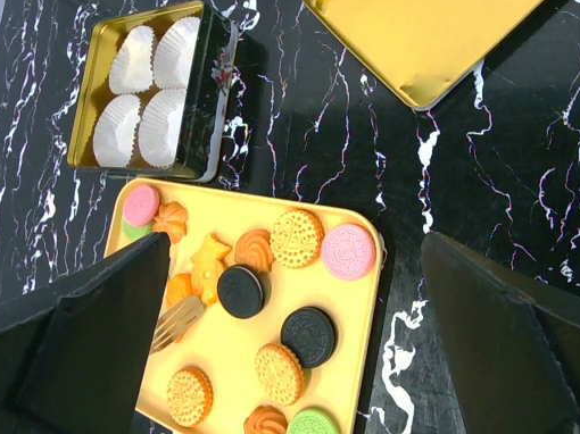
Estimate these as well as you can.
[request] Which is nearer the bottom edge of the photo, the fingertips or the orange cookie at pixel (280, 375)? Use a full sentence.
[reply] The orange cookie at pixel (280, 375) is nearer the bottom of the photo than the fingertips.
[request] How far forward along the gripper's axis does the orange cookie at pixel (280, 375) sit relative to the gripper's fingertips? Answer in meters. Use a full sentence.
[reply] The fingertips would draw even with the orange cookie at pixel (280, 375) after a forward move of 0.027 m.
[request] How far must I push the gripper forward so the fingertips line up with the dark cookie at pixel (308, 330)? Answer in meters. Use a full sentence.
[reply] The approach depth from the fingertips to the dark cookie at pixel (308, 330) is about 0.055 m.
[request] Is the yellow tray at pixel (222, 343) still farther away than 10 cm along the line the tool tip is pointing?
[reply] No
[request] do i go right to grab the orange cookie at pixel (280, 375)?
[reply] No
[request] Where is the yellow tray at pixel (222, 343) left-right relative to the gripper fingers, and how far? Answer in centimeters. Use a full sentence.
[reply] Measured sideways from the fingers, the position of the yellow tray at pixel (222, 343) is 6.7 cm to the left.
